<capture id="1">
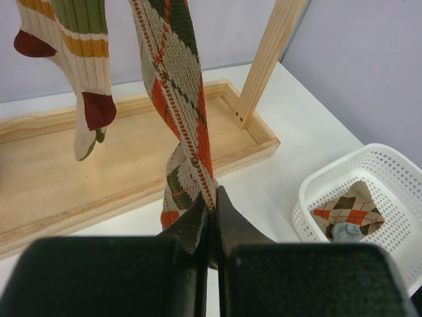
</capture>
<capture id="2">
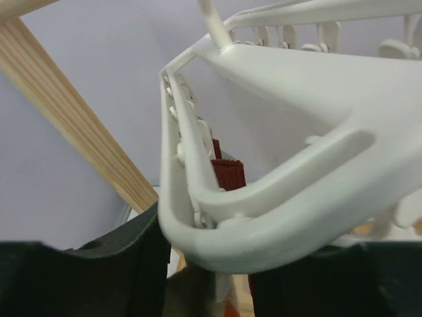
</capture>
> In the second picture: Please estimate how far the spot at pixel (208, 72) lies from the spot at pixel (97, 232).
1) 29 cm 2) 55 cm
2) 55 cm
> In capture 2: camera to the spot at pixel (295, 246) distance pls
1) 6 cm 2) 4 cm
1) 6 cm
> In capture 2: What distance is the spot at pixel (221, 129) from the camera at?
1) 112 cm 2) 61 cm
2) 61 cm
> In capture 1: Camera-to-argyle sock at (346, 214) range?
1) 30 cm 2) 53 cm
2) 53 cm
